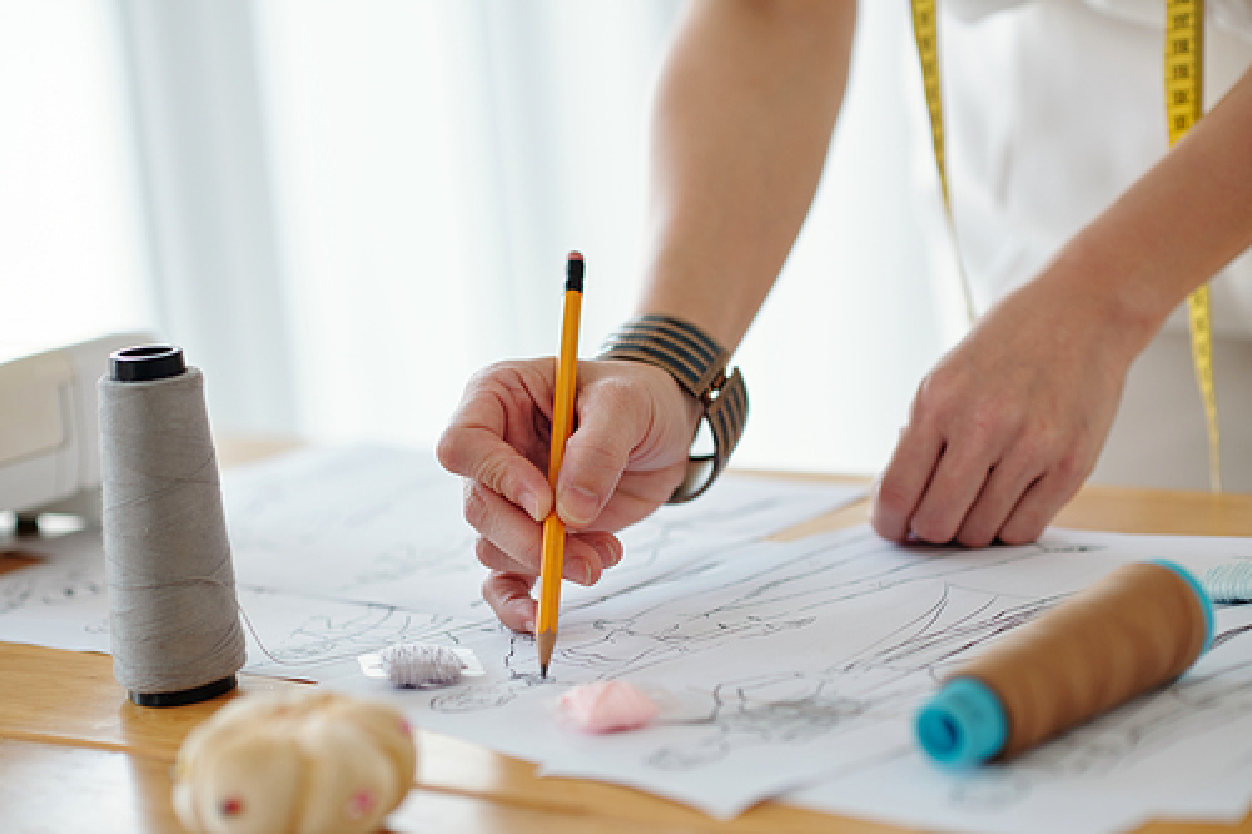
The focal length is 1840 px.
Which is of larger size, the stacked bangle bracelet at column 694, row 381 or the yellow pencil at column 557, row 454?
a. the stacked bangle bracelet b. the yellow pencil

b

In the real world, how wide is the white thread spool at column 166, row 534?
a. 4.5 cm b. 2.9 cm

a

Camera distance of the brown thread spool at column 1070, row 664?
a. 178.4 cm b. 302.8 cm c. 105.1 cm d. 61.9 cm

d

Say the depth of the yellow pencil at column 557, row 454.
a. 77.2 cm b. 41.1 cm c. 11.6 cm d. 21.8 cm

a

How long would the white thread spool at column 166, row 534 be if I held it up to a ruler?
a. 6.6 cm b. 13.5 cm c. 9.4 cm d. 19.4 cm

b

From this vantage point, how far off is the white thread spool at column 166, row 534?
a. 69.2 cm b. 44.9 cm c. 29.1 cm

a

